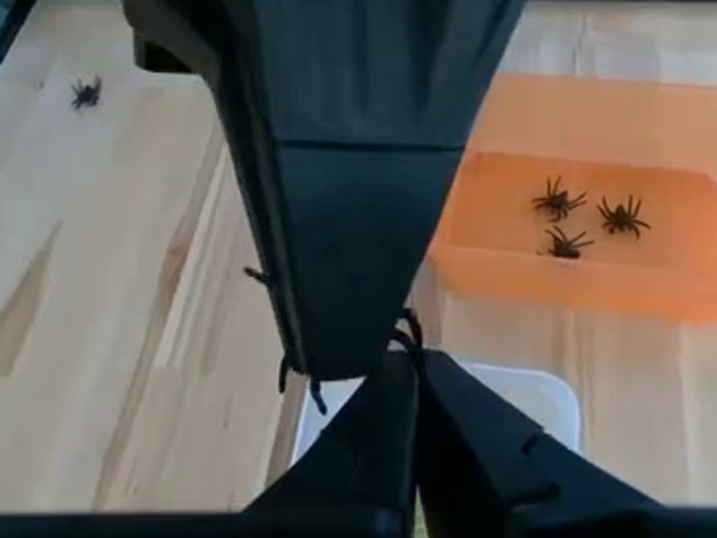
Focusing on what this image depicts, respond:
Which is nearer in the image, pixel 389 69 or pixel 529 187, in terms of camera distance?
pixel 389 69

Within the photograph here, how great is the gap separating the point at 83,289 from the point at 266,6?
0.389 metres

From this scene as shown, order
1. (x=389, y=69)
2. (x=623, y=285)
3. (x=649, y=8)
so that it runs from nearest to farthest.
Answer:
(x=389, y=69), (x=623, y=285), (x=649, y=8)

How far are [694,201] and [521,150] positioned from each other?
0.372 feet

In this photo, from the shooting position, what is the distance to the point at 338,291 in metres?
0.096

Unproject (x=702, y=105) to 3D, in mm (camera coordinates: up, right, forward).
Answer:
(95, 200, 369)

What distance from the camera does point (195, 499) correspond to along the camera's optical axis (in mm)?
356

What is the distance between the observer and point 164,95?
1.666ft

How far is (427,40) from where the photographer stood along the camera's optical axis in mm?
92

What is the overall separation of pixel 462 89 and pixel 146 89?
0.473m

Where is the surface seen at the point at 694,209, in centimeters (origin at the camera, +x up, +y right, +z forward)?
(3.8, 21.2, 40.1)

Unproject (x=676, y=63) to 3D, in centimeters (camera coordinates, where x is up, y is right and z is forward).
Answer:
(14.8, 23.0, 45.8)

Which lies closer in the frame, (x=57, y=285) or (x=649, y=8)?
(x=57, y=285)

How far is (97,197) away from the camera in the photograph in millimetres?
467

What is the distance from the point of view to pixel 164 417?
38.0cm

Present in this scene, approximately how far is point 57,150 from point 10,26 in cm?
17.0

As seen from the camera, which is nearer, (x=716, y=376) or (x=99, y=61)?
(x=716, y=376)

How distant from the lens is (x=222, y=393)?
15.09 inches

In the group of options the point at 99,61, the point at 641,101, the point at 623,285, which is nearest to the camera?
the point at 623,285

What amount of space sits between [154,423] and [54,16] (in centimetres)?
40.5

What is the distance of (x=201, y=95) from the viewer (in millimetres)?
503

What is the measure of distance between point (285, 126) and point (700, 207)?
38.5 centimetres

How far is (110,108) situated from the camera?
508 mm
